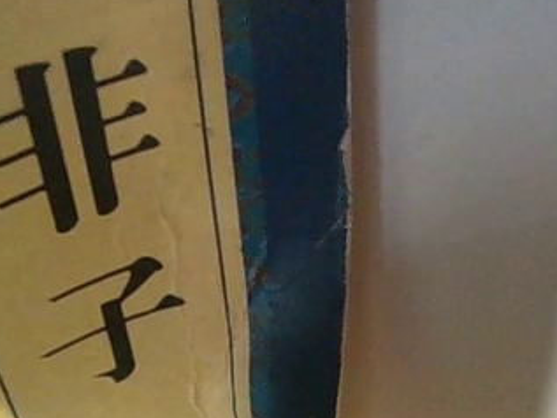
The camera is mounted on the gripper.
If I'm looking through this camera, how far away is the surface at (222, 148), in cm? Around 8.1 cm.
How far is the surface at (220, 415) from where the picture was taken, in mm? I'd estimate 90 mm.
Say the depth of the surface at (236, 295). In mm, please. Estimated at 89 mm.
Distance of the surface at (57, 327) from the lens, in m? Around 0.082 m.
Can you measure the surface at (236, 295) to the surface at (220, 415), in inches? 0.7 in or so.
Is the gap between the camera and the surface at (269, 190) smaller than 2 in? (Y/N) N
